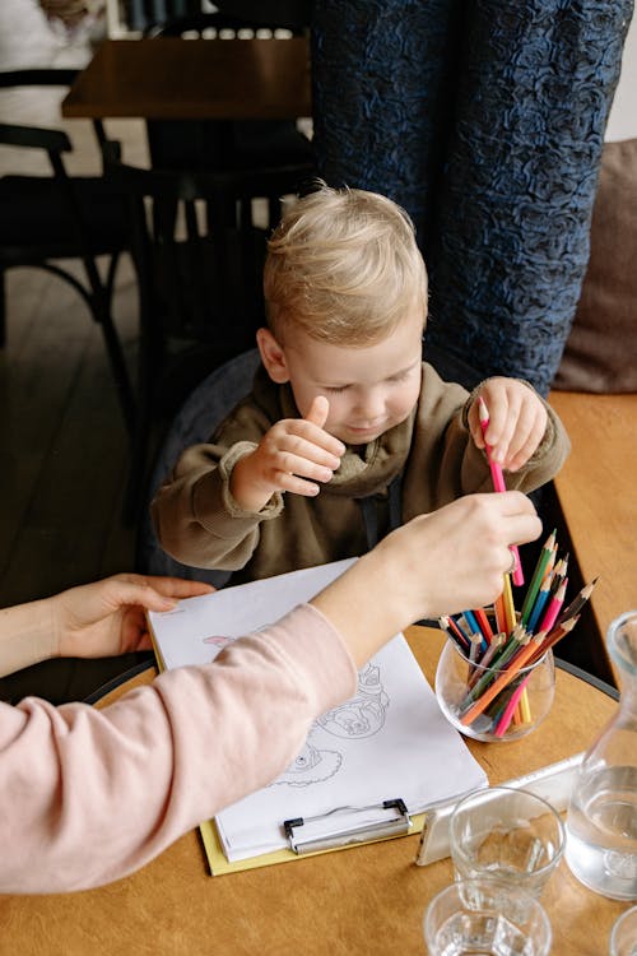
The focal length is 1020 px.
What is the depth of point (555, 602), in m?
0.939
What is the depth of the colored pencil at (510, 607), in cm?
95.0
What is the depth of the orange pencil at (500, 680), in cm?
94.8
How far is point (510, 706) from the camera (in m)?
0.980
